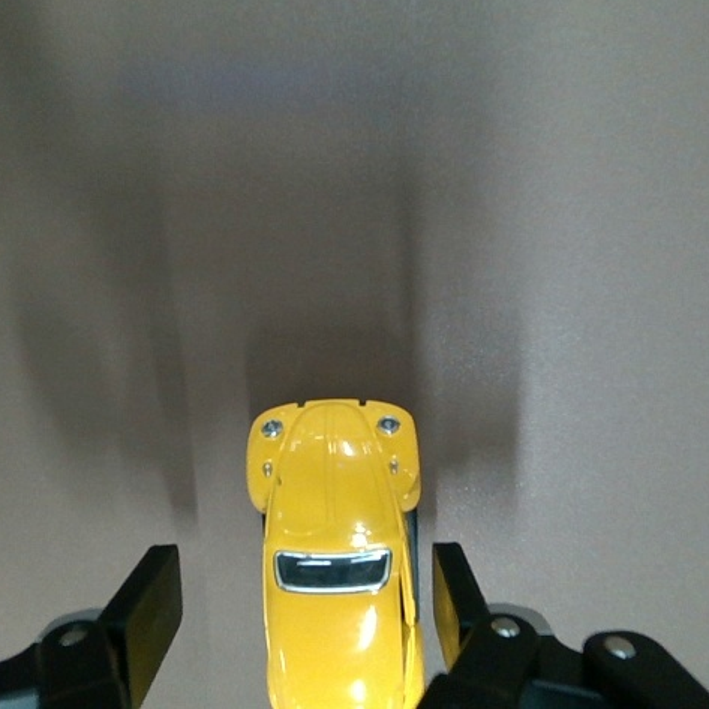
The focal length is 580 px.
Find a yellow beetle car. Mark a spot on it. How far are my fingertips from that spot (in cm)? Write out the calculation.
Where the fingertips would meet: at (307, 562), depth ≈ 16.4 cm
Yellow beetle car: at (333, 462), depth ≈ 13.6 cm
Ahead = object depth - fingertip depth = 13.6 - 16.4 = -2.8 cm
Right of the fingertips ≈ 0.8 cm
Down from the fingertips ≈ -3.4 cm
Distance = sqrt(ahead^2 + right^2 + down^2) = sqrt((-2.8)^2 + 0.8^2 + (-3.4)^2) = 4.5 cm
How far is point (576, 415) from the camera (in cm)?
16.6
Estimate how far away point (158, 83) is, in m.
0.15
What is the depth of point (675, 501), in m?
0.17
